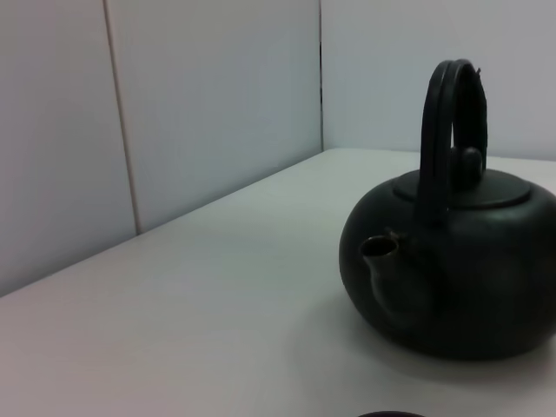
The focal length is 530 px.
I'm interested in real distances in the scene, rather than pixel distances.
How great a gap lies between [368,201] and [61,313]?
0.22 m

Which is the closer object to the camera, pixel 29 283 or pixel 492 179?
pixel 492 179

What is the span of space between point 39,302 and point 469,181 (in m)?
0.30

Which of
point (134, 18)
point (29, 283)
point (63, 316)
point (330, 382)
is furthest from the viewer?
point (134, 18)

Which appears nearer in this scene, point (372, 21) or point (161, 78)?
point (161, 78)

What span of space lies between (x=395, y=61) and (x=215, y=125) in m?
0.29

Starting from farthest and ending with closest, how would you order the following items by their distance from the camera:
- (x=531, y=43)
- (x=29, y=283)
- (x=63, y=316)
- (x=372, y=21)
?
(x=372, y=21)
(x=531, y=43)
(x=29, y=283)
(x=63, y=316)

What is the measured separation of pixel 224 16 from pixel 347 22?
235mm

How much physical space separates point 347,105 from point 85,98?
44.0 cm

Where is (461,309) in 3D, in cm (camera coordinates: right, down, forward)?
(9.1, 4.7, 25.5)

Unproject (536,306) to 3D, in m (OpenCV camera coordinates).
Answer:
(0.127, 0.046, 0.257)

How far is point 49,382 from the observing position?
29.3cm

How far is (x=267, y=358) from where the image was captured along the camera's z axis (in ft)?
0.99

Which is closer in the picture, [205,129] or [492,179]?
[492,179]

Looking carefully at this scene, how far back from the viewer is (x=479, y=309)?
0.25m

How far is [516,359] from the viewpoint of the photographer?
28.6 centimetres

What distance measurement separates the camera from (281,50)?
2.225ft

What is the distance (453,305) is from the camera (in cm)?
25.5

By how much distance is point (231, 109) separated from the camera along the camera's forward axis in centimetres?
60.6

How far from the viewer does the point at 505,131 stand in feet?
2.26

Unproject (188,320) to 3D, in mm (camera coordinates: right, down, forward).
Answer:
(-55, 72, 347)

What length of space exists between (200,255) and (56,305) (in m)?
0.12

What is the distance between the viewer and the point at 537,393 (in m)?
0.26
